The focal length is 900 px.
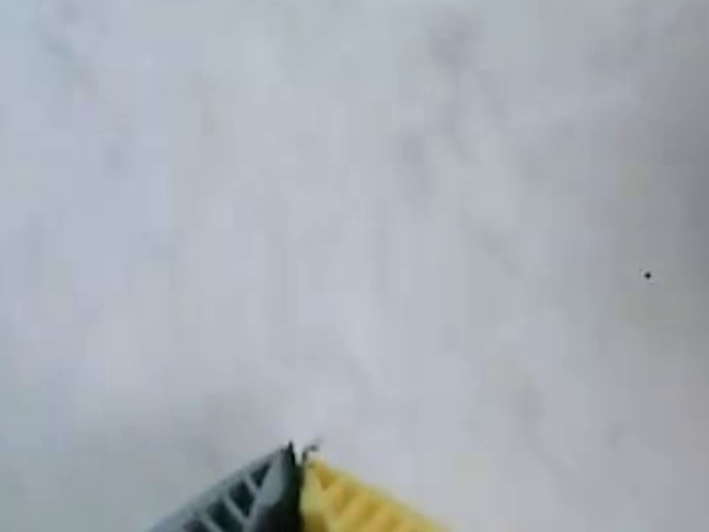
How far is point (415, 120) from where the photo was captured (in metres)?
0.188

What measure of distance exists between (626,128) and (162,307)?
101 mm

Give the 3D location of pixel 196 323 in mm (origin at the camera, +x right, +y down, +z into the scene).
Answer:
(-32, 12, 182)

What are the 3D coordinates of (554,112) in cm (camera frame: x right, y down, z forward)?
(4.1, -3.1, 18.7)

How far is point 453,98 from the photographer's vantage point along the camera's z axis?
0.189m

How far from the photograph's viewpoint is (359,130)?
0.189 metres

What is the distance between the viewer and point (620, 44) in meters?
0.189

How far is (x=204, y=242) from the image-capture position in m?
0.187

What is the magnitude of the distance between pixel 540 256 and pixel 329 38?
2.49 inches

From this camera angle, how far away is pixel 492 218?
0.599ft

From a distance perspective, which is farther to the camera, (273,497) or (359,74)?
(359,74)

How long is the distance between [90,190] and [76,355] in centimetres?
3.6

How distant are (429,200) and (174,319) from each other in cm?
5.7

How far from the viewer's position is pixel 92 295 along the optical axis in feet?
0.609

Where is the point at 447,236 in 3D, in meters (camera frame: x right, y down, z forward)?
(0.019, -0.006, 0.183)

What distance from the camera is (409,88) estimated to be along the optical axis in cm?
19.0

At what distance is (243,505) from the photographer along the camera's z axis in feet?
0.408

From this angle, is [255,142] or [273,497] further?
[255,142]

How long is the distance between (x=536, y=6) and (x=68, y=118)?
102mm
